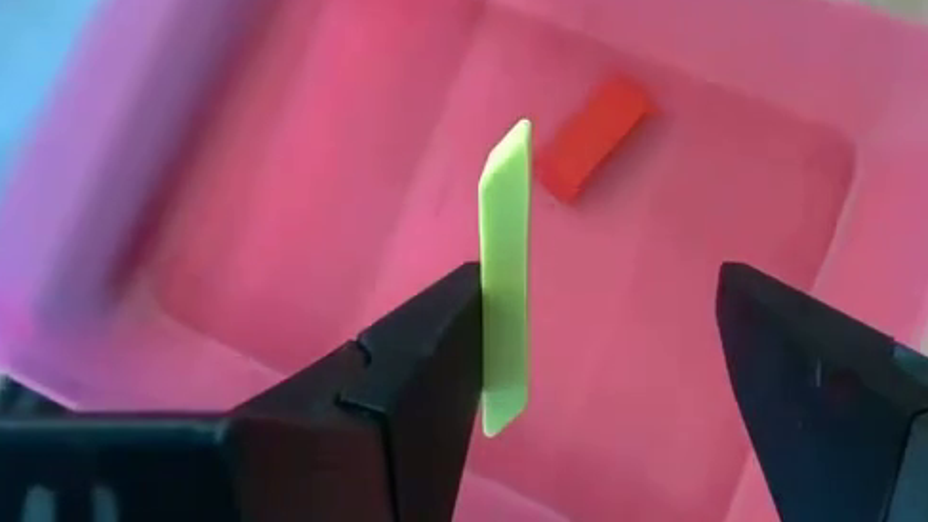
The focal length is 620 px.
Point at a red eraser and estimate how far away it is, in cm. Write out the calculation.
Location: (589, 140)
Edge pixels: (545, 189), (641, 83)
Span in pixels = sqrt((641 - 545)^2 + (189 - 83)^2) = 143 px
Actual span: about 5.3 cm
Depth = focal length * actual span / span in pixels = 620 * 5.3 / 143 = 23.0 cm
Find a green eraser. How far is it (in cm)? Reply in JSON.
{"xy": [504, 277], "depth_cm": 9.6}
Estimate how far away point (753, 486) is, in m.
0.21
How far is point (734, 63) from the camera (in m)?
0.23
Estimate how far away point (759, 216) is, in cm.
22.6
